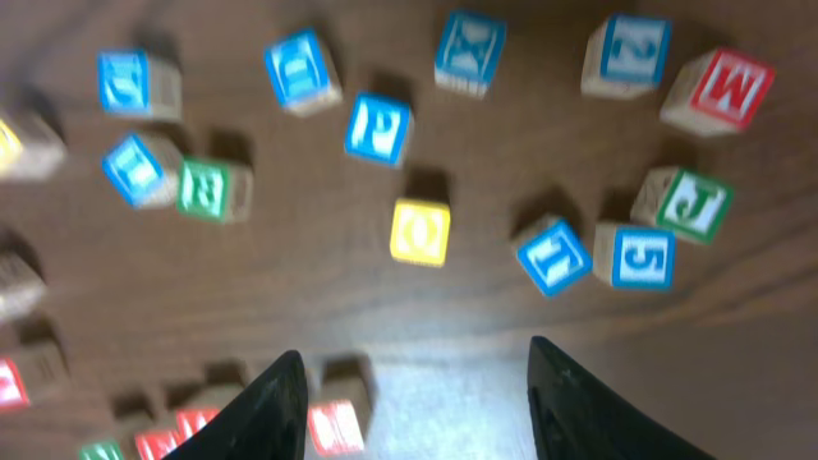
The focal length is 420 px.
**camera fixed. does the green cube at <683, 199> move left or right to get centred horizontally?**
left

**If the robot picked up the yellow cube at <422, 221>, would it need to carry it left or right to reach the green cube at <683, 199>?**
right

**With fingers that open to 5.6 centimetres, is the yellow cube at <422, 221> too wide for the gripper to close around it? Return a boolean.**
false

